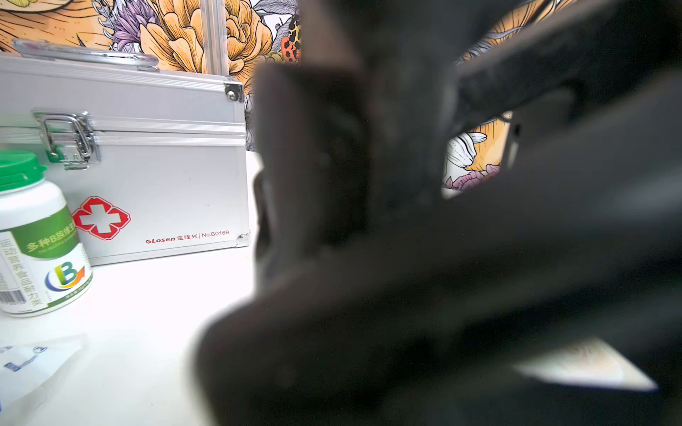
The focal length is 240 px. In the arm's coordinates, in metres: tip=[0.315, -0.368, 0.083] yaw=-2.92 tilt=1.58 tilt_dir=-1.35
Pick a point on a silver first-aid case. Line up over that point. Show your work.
Silver first-aid case: pixel (147, 165)
Going straight down, the gripper lands: below the picture
Offset right in the picture ≈ -0.166 m
Offset up in the picture ≈ 0.140 m
Picture right, in the arm's axes = (cos(yaw), sin(yaw)) = (cos(-2.92), sin(-2.92)) = (-0.976, -0.220)
Picture up, in the arm's axes = (-sin(yaw), cos(yaw)) = (0.220, -0.976)
Move = offset right × picture right + offset up × picture up = -0.166 × (-0.976, -0.220) + 0.140 × (0.220, -0.976) = (0.193, -0.100) m
Target = tip + move = (0.315, -0.368) + (0.193, -0.100) = (0.508, -0.468) m
Length of the move = √(0.193² + (-0.100)²) = 0.217 m
Already lined up (within 0.02 m)? 0.217 ≥ 0.02, so no
